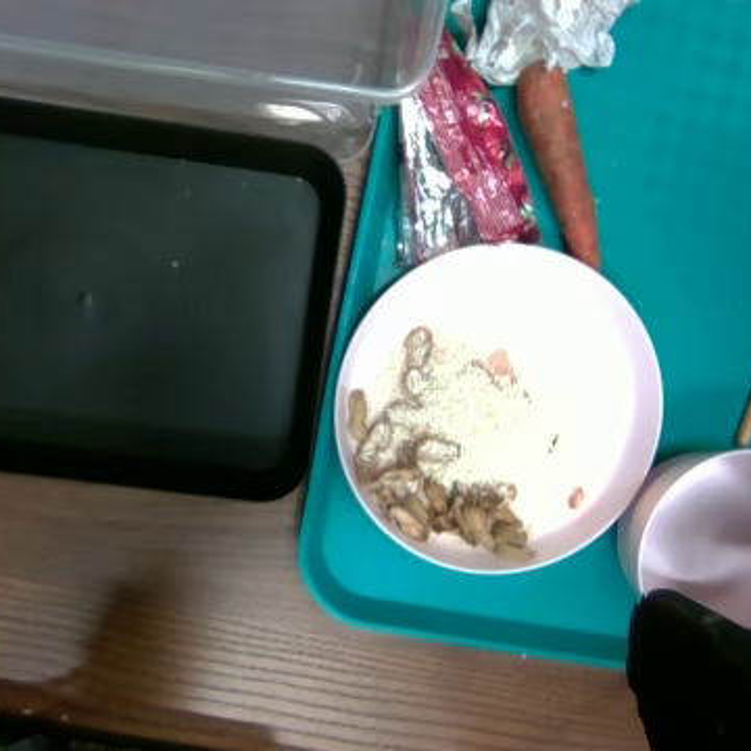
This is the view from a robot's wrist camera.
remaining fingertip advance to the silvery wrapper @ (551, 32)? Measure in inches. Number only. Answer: 12.7
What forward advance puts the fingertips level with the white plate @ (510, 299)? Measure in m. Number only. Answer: 0.293
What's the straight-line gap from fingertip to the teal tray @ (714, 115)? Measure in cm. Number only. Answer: 41.9
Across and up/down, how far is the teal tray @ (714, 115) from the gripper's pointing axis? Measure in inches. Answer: 9.2 to the right; 1.5 up
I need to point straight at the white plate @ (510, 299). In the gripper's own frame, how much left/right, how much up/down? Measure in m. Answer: 0.113 to the right; 0.057 down
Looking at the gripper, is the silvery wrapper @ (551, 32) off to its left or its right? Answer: right
